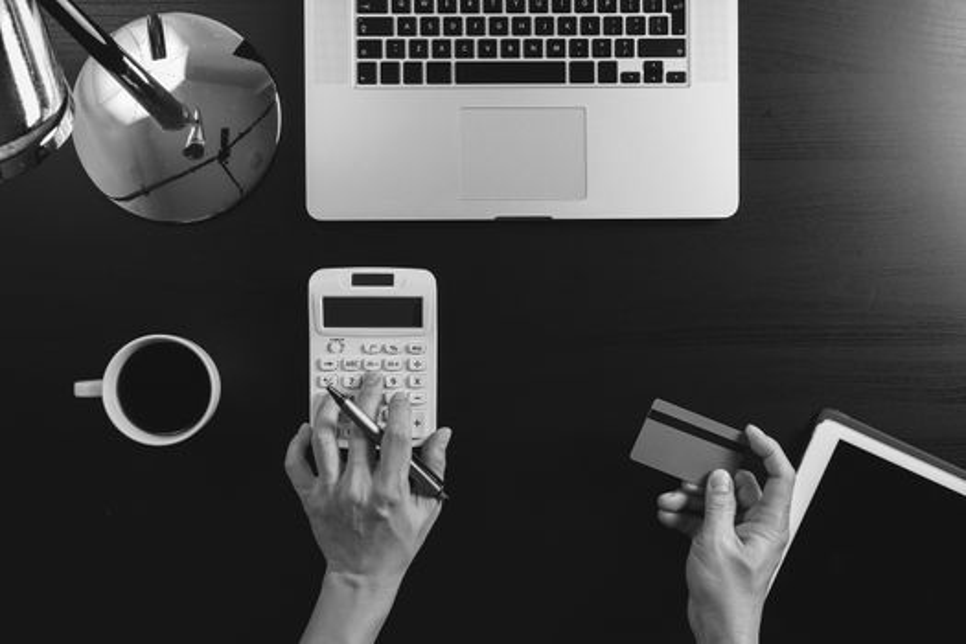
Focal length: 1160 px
Operator: How wide should I open the fingers to get around the white calculator @ (x=376, y=337)?
Robot: Looks like 116 millimeters.
Operator: Please estimate how far the white coffee cup @ (x=115, y=402) lies from the pen @ (x=376, y=438).
Robot: Straight line: 207 millimeters.
Operator: How far does the credit card @ (x=689, y=444) extend at its longest?
Robot: It comes to about 94 millimeters.
Operator: What size is the laptop key @ (x=512, y=72) along its longest edge?
Robot: Around 89 millimeters long.
Operator: How wide do my fingers need to spread to hold the coffee cup @ (x=157, y=389)?
Robot: My estimate is 90 millimeters.
